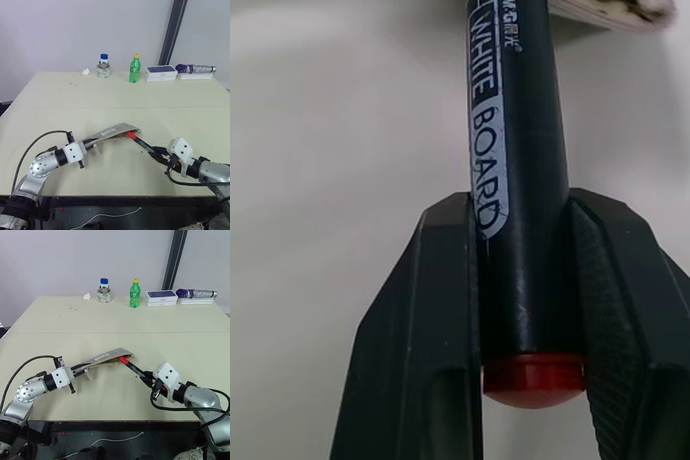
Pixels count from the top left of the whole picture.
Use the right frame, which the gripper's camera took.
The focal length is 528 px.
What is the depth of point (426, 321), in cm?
6.2
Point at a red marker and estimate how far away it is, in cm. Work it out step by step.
Location: (510, 115)
Opposite edges: (468, 137), (562, 131)
Size in the image = sqrt((562 - 468)**2 + (137 - 131)**2) = 94 px
True size ~ 1.7 cm
Depth = focal length * true size / size in the image = 528 * 1.7 / 94 = 9.5 cm
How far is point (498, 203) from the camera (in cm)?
8.8
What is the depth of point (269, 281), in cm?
13.2
